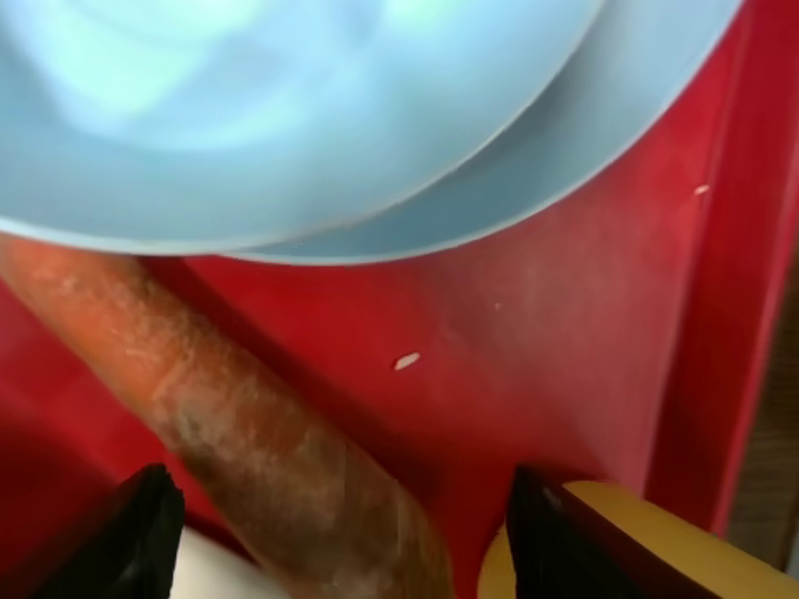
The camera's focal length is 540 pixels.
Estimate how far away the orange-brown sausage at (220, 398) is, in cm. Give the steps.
Actual size ≈ 2.3 cm
Endpoints: (168, 449), (260, 361)
Apparent size = √((260 − 168)² + (449 − 361)²) = 127 px
Depth = focal length × actual size / apparent size = 540 × 2.3 / 127 = 9.8 cm
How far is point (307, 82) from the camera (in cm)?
10.6
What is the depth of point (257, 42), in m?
0.102
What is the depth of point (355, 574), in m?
0.099
